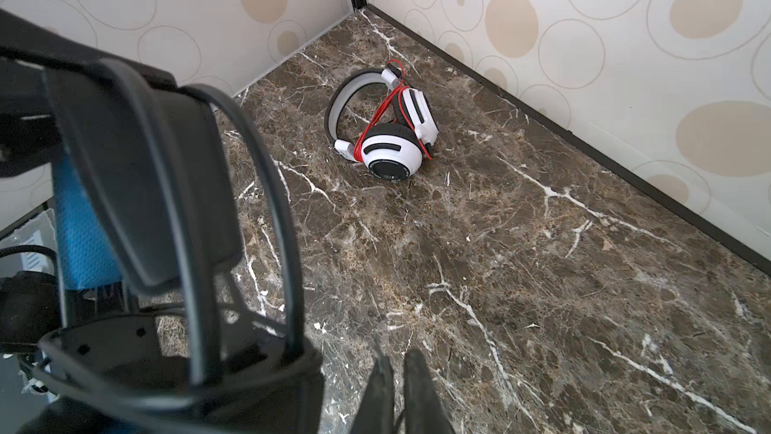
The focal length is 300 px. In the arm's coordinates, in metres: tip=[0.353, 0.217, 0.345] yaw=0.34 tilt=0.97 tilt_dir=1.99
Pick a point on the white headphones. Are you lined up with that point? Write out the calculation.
White headphones: at (391, 151)
Going straight down, the gripper lands at: (425, 368)
Error right in the picture: about -0.034 m
Error up in the picture: about 0.261 m
Picture right, in the arm's axes = (cos(yaw), sin(yaw)) = (cos(0.34), sin(0.34)) = (0.943, 0.333)
Picture up, in the arm's axes = (-sin(yaw), cos(yaw)) = (-0.333, 0.943)
Move = error right * picture right + error up * picture up = -0.034 * (0.943, 0.333) + 0.261 * (-0.333, 0.943) = (-0.119, 0.235) m
New position = tip + move = (0.353, 0.217) + (-0.119, 0.235) = (0.234, 0.452) m
Length of the move = sqrt((-0.119)^2 + 0.235^2) = 0.263 m
Lined up (within 0.02 m)? 0.263 >= 0.02, so no
